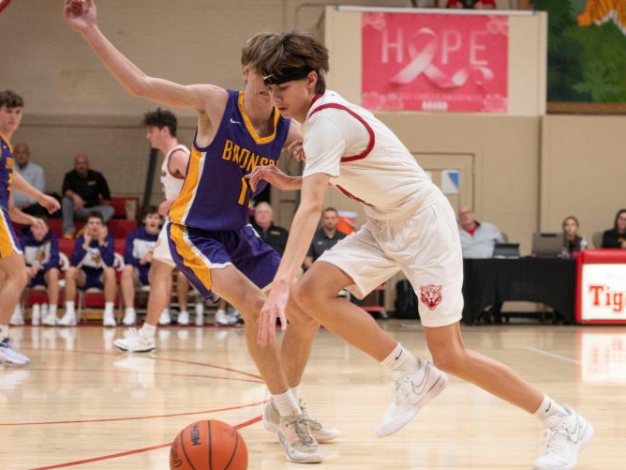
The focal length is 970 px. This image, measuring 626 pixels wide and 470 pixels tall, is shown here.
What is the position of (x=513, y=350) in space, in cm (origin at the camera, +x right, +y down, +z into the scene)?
(187, 108, 908)

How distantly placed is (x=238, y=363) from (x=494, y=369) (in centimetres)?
422

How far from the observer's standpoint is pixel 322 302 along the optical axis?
3780 mm

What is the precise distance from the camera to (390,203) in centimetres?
374

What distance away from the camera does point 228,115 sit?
4.07 metres

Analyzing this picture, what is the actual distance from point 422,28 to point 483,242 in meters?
3.46

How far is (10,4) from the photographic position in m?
15.8

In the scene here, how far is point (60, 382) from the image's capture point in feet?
20.9

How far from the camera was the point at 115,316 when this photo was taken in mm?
12988

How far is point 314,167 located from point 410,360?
3.35 feet

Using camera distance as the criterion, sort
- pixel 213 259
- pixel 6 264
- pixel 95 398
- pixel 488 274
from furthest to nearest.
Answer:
pixel 488 274, pixel 6 264, pixel 95 398, pixel 213 259

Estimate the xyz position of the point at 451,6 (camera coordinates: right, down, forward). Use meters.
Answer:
(2.13, -3.52, 14.90)

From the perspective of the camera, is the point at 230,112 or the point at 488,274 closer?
the point at 230,112

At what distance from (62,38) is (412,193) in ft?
43.8

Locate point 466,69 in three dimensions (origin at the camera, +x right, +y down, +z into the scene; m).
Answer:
(2.30, -2.47, 14.53)

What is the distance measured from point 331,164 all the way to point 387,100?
37.2 ft

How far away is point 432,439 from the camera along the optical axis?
4.38 m

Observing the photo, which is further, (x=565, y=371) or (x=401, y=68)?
(x=401, y=68)

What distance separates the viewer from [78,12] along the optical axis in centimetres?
377

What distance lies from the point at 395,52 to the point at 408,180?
10.9 metres

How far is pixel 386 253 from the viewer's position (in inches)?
151

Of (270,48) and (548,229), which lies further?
(548,229)

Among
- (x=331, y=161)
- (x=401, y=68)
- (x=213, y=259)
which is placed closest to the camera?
(x=331, y=161)
